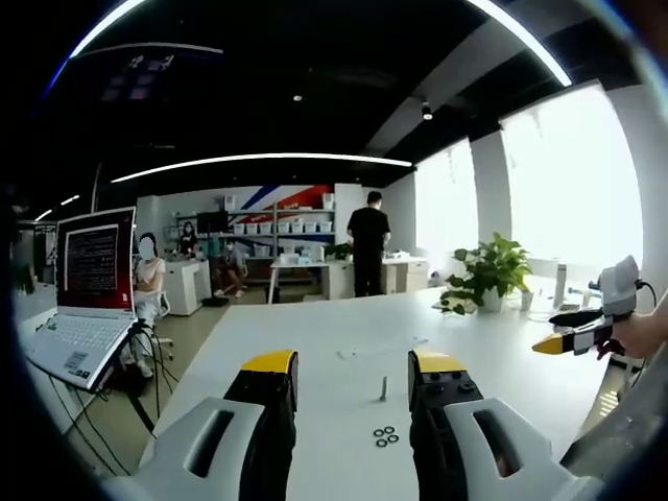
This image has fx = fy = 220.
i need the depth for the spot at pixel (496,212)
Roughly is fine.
2.3 m
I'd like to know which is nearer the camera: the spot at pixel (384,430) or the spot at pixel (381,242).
The spot at pixel (384,430)
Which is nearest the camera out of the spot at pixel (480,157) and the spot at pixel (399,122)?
The spot at pixel (480,157)
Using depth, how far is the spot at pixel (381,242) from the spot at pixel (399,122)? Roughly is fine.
2.0 m
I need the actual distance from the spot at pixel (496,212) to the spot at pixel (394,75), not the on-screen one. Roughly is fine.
2.1 m
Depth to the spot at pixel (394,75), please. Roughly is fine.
2.0 m
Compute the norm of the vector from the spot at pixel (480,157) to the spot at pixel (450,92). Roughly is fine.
1.0 m
